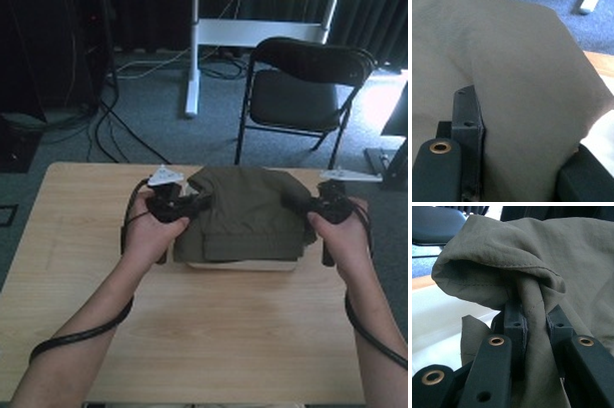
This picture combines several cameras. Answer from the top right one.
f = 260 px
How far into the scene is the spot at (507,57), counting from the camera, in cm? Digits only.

8.1

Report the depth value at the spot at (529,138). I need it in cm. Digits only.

7.4

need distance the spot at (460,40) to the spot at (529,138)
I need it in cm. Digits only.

6.3

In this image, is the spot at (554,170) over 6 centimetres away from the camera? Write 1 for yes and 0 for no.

1

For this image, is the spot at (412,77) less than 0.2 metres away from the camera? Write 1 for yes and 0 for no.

1

